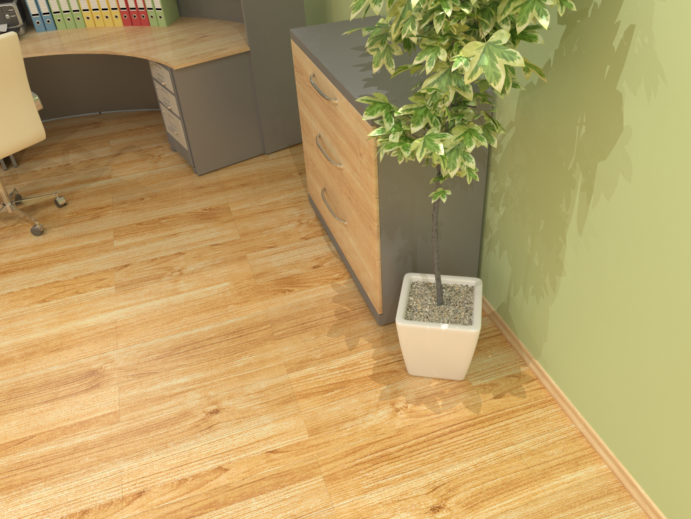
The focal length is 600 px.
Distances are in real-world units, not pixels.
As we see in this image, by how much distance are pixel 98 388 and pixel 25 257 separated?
1181 millimetres

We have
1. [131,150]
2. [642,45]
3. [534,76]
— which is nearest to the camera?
[642,45]

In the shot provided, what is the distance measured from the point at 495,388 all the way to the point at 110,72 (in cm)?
379

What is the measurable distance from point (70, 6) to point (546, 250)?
11.9 feet

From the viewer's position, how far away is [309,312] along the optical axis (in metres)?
2.70

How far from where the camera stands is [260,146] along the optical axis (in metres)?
3.93

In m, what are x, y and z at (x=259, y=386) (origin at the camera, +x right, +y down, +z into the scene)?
(-0.34, 0.50, 2.36)

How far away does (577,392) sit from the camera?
82.4 inches

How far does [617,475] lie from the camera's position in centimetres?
195

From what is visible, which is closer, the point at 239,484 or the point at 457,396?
the point at 239,484

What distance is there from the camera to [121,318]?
274cm

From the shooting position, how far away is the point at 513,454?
205 centimetres

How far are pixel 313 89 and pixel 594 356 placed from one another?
64.0 inches

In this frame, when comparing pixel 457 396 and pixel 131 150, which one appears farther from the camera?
pixel 131 150

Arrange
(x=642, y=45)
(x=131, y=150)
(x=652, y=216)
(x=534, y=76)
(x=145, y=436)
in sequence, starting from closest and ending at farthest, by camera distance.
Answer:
(x=642, y=45) < (x=652, y=216) < (x=534, y=76) < (x=145, y=436) < (x=131, y=150)

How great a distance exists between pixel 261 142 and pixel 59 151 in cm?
150

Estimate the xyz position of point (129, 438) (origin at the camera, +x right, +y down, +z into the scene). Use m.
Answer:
(-0.79, 0.66, 2.20)

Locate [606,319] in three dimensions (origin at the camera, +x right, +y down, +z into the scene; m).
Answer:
(0.80, 0.18, 1.83)

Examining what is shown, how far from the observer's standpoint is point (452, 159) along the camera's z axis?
1.71 meters

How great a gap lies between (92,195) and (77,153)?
0.68 meters

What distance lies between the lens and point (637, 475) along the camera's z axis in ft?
6.15

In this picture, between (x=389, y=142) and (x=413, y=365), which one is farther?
(x=413, y=365)

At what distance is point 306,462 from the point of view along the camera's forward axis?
2.07 meters
